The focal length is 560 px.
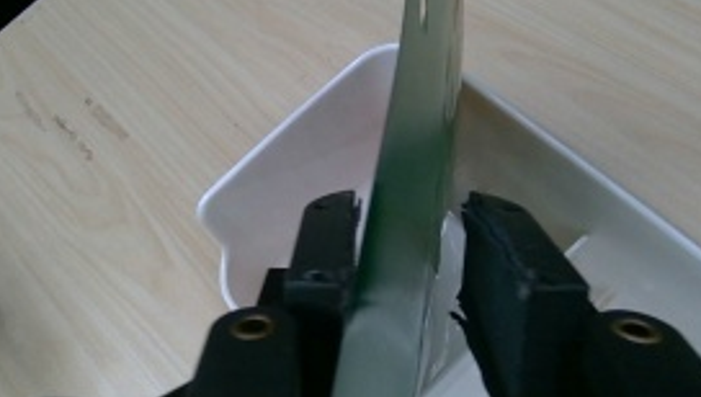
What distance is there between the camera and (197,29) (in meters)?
0.394

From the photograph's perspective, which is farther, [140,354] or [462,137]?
[140,354]

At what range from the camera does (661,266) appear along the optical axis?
213mm

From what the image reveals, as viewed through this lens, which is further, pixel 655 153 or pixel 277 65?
pixel 277 65

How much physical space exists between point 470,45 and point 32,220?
301 millimetres

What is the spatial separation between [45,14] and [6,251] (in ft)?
0.626

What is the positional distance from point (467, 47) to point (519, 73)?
0.118ft

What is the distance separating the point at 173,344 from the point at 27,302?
104mm

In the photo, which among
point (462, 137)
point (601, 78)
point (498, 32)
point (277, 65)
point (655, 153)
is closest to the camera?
point (462, 137)

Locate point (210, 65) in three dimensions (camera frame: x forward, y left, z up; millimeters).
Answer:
(380, 95, 90)

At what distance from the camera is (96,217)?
1.159 ft

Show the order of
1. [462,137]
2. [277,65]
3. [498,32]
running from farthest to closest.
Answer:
[277,65] > [498,32] > [462,137]

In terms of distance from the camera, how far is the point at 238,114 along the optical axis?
1.183ft

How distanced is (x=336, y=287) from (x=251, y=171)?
173 mm

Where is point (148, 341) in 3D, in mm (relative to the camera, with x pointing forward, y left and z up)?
(316, 114, -81)

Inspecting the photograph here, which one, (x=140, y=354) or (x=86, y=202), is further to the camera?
(x=86, y=202)

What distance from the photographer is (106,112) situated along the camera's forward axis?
382 millimetres

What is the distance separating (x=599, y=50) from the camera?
32.6 centimetres

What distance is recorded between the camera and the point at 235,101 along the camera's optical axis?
36.4cm

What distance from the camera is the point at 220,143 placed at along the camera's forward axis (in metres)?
0.355

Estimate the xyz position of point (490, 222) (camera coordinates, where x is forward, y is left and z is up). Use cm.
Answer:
(9.2, -2.3, -0.4)

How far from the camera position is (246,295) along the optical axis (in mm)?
273

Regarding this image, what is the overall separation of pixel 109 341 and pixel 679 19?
379mm
